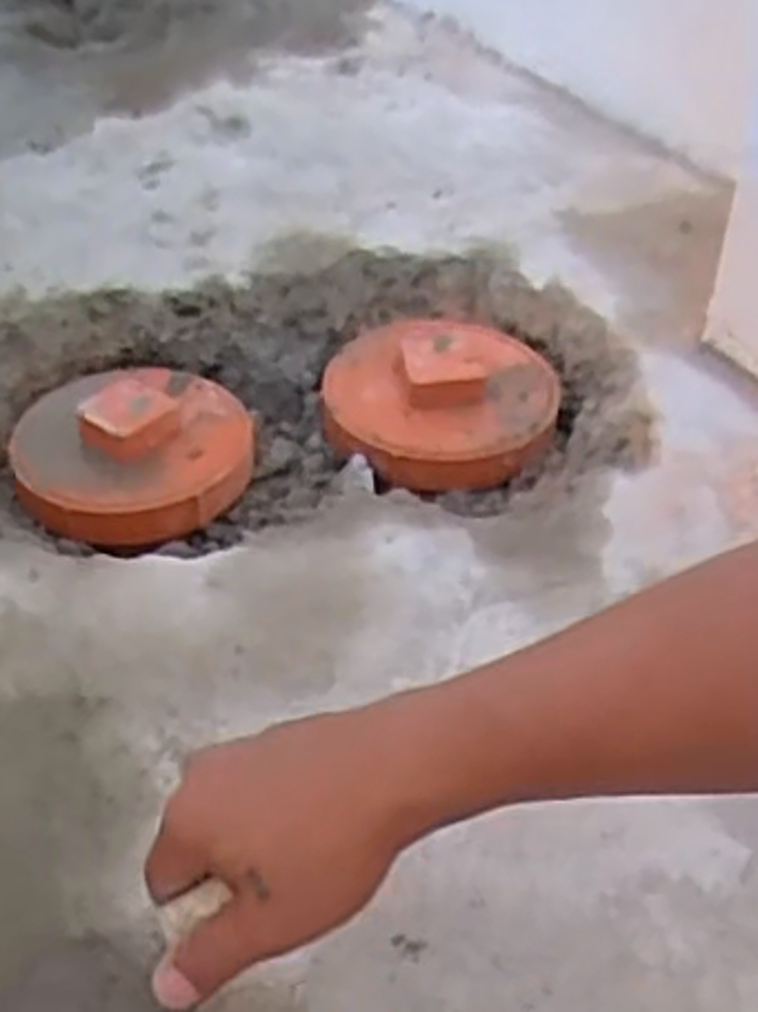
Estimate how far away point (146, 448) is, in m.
0.93
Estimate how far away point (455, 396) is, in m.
0.97
